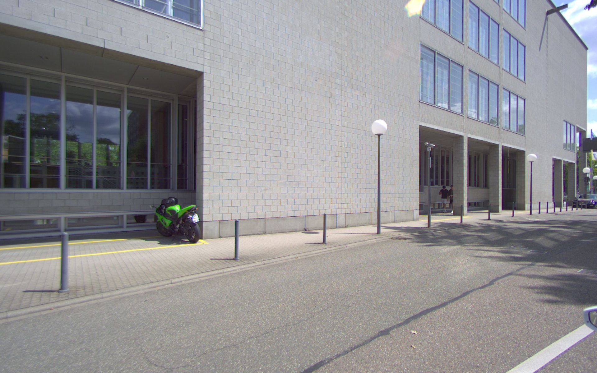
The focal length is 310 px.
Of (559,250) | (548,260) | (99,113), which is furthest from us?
(99,113)

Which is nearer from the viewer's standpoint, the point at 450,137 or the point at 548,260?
the point at 548,260

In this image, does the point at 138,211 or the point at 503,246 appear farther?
the point at 138,211

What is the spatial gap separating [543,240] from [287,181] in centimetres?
797

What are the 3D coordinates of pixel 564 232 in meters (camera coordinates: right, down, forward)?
(9.02, 1.43, 10.47)

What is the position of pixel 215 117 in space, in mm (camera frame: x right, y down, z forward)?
(-2569, -2049, 9154)

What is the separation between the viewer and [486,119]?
21.2 metres

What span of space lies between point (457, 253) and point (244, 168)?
20.9 feet

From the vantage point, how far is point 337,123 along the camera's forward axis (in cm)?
1225

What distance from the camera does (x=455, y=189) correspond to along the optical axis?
19089 mm

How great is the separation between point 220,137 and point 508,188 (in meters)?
31.8

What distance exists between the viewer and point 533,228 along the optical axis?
1156 centimetres

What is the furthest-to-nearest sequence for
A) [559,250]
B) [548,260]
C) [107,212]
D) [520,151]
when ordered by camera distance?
[520,151]
[107,212]
[559,250]
[548,260]

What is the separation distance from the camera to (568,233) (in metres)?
10.2

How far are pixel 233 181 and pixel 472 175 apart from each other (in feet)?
75.4

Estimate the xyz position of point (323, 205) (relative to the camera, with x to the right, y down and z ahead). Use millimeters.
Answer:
(887, 621, 11820)

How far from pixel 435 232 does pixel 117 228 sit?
1072 cm

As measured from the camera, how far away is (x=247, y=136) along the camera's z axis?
9.82m

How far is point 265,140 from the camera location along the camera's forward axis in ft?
33.2

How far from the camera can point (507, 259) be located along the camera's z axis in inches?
256

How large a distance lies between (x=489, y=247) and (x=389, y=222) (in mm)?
5516

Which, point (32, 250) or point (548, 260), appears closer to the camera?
point (548, 260)

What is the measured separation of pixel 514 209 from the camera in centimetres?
2179
